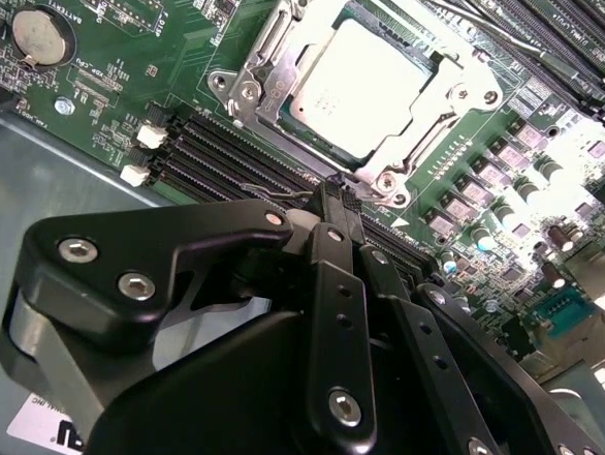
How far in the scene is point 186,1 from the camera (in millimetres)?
152

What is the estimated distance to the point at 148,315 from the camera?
0.221ft

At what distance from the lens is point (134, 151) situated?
16.6 cm

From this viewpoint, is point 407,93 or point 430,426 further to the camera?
point 407,93

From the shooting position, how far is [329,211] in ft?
0.452

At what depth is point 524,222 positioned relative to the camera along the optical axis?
0.193 m

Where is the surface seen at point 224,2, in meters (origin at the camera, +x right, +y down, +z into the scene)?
(-0.029, -0.084, 0.151)

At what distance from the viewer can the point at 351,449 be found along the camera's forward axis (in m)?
0.059

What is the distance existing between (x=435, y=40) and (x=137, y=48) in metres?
0.116

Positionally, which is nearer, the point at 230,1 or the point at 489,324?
the point at 230,1

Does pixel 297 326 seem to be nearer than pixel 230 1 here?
Yes

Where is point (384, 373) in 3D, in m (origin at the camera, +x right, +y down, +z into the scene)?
(0.017, 0.031, 0.086)

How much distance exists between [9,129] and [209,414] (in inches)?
6.87

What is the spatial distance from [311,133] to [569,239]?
12.7 cm

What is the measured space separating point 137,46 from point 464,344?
0.520ft

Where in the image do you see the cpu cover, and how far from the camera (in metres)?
(443, 84), 0.155 metres

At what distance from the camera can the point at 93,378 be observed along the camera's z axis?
0.208 ft

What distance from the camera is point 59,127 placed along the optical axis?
0.595ft
